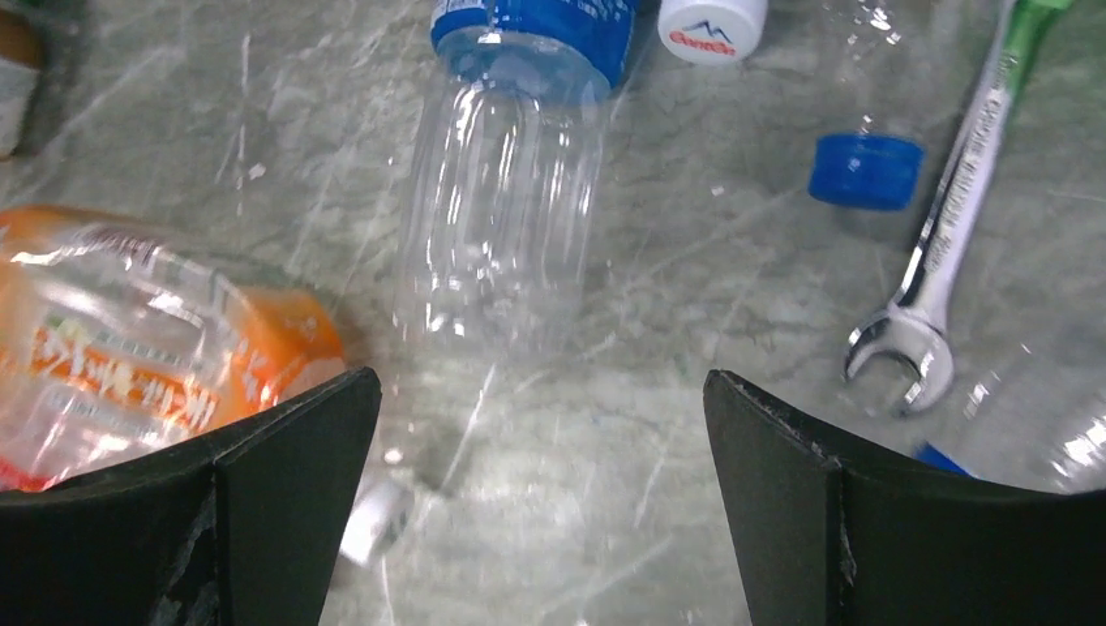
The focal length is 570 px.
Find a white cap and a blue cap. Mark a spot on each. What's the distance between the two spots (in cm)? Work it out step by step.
White cap: at (708, 29), depth ≈ 17.0 cm
Blue cap: at (865, 172), depth ≈ 16.8 cm
Difference in the image plane ≈ 6.4 cm
Depth difference = 17.0 − 16.8 = 0.2 cm
Total distance = √(difference in the image plane² + depth difference²) = √(6.4² + 0.2²) = 6.4 cm
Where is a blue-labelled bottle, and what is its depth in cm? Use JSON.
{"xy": [531, 52], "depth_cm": 17.0}
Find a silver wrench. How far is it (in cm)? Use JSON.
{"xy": [900, 333], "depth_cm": 19.1}
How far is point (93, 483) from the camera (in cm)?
7.4
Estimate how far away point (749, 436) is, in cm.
11.4
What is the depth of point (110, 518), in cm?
6.2
